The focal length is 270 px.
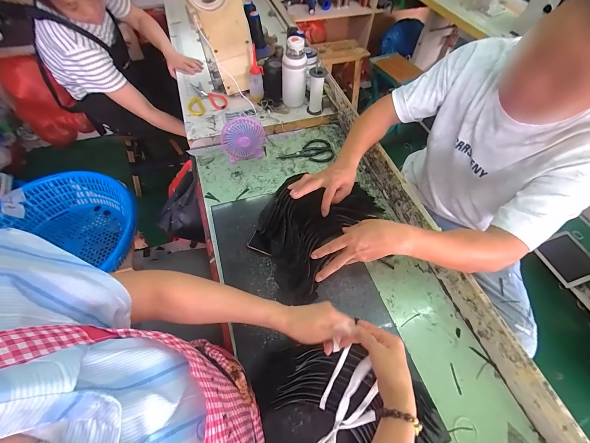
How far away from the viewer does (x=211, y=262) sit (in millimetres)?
698

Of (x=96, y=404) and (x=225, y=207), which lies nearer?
(x=96, y=404)

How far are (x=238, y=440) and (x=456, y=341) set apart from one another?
20.65 inches

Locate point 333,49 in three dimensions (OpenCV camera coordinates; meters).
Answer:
(0.268, -1.211, 1.872)

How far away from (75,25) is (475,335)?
1.473 metres

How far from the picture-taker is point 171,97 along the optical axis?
1.217m

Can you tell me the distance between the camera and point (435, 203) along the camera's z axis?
0.865 meters

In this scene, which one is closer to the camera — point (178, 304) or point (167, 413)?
point (167, 413)

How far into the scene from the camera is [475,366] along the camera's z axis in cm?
56.0

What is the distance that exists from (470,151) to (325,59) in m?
1.367

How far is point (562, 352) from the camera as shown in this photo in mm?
1300

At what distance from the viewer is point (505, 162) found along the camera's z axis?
632 millimetres

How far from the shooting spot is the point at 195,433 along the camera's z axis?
0.736 ft

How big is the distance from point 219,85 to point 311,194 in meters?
0.692

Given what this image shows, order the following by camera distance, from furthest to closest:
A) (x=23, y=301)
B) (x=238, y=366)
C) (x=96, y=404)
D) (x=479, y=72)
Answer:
(x=479, y=72) > (x=238, y=366) > (x=23, y=301) > (x=96, y=404)

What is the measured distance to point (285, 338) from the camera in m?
0.558

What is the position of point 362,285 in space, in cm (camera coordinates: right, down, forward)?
(16.0, 15.0, 62.7)

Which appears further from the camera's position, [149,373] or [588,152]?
[588,152]

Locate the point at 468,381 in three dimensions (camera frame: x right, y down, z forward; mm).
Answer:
(355, 327, 544)

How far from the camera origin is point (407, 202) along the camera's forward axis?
2.324 feet

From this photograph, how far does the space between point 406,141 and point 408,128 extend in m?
0.097

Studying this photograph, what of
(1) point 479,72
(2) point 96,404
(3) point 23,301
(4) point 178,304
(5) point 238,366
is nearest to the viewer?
(2) point 96,404

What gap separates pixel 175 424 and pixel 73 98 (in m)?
1.379
